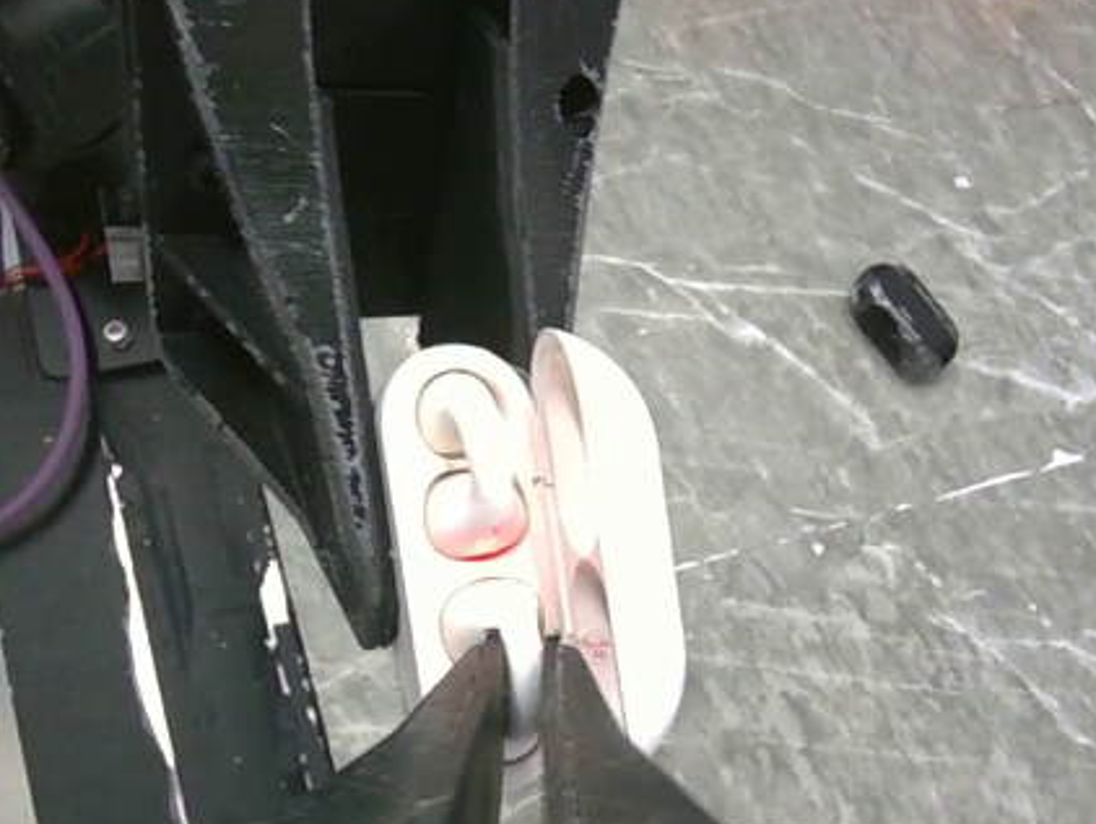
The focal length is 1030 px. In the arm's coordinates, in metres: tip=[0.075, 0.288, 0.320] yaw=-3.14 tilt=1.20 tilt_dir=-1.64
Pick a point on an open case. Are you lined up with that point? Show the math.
Open case: at (486, 534)
Spot straight below the gripper: (519, 667)
Error right in the image ≈ -0.005 m
Error up in the image ≈ 0.019 m
Image right, in the arm's axes = (cos(yaw), sin(yaw)) = (cos(-3.14), sin(-3.14)) = (-1.000, -0.002)
Image up, in the arm's axes = (-sin(yaw), cos(yaw)) = (0.002, -1.000)
Move = error right * image right + error up * image up = -0.005 * (-1.000, -0.002) + 0.019 * (0.002, -1.000) = (0.005, -0.019) m
New position = tip + move = (0.075, 0.288) + (0.005, -0.019) = (0.080, 0.269) m
Length of the move = sqrt(0.005^2 + (-0.019)^2) = 0.01965 m
Lined up (within 0.02 m)? 0.01965 < 0.02, so yes
